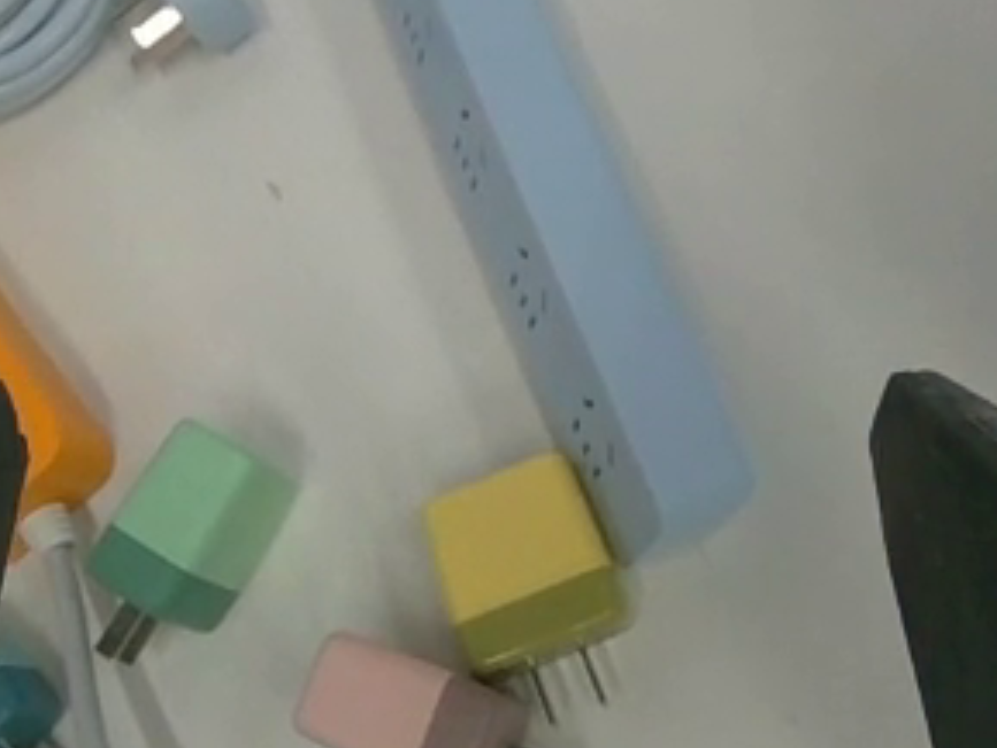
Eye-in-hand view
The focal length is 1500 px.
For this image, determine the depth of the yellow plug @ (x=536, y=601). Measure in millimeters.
352
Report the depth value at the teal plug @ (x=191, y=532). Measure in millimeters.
364
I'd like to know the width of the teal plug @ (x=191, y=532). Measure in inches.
1.5
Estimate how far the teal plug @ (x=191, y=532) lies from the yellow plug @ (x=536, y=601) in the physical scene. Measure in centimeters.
8.6
